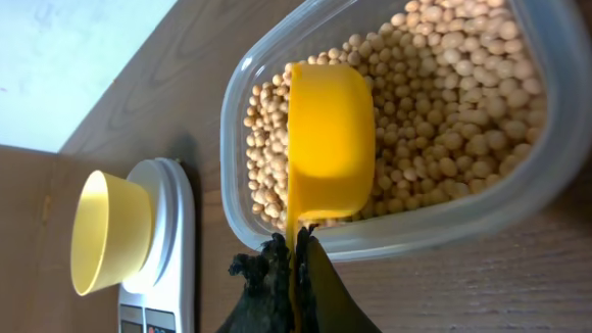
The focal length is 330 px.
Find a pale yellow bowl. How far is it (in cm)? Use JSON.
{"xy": [112, 229], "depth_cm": 28.9}
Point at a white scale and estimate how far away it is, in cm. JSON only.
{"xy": [157, 292], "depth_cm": 32.6}
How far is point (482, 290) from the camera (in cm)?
15.1
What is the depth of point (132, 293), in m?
0.369
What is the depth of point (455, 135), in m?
0.125
